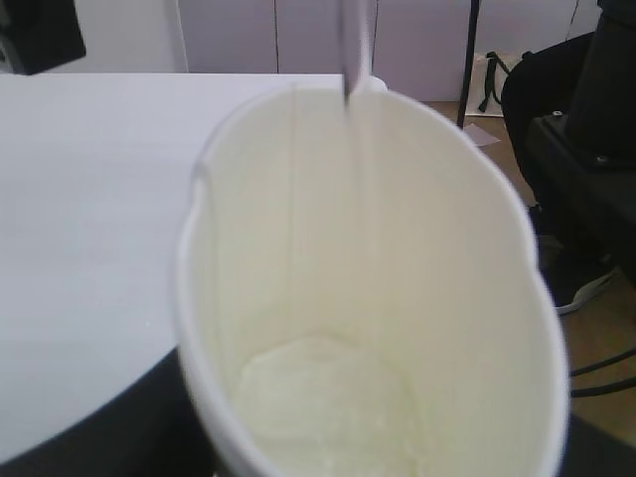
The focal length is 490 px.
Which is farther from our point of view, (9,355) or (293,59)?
(293,59)

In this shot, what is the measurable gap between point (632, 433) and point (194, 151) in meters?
1.020

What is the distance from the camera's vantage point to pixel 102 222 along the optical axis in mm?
327

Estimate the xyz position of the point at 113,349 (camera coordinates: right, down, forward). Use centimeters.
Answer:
(-10.2, 6.3, 24.5)

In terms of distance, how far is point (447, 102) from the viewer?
2.151 metres

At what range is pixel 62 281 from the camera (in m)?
0.282

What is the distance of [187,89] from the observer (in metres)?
0.505

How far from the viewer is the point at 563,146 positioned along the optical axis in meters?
0.345

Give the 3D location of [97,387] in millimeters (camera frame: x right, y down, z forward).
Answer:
(-102, 76, 228)

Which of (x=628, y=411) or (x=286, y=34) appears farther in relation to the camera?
(x=286, y=34)

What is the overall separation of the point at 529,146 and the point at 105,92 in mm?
400

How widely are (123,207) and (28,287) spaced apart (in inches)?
3.28

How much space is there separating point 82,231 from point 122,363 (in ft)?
0.385

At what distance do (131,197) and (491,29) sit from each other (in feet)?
6.449

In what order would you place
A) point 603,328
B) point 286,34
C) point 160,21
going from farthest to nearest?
point 286,34 → point 160,21 → point 603,328

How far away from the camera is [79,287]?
0.279 m

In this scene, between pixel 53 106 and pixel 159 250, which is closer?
pixel 159 250

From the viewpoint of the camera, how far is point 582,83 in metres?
0.331

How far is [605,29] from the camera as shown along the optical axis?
0.304 meters

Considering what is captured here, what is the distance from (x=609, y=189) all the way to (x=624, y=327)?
108.4 centimetres

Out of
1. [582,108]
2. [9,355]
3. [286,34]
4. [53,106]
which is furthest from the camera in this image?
[286,34]

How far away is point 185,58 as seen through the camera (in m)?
1.923

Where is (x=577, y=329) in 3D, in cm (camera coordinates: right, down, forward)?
(62.3, 25.7, 118.4)
